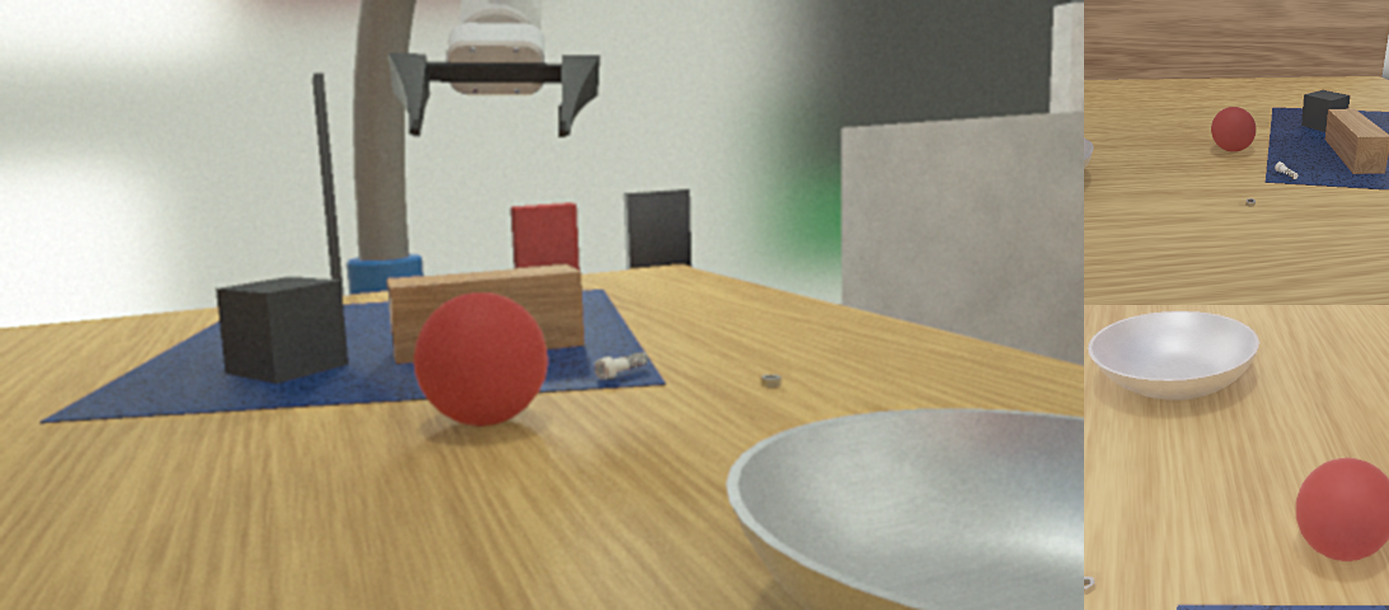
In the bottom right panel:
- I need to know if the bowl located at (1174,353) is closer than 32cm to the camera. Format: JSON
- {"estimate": false}
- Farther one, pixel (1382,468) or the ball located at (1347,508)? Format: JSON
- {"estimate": "pixel (1382,468)"}
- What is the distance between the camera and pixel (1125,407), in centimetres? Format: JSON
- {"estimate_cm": 56}
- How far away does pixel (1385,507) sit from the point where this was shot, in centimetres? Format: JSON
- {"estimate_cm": 35}
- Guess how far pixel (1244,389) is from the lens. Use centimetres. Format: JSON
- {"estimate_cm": 58}
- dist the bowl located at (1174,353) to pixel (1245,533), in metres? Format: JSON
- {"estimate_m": 0.28}
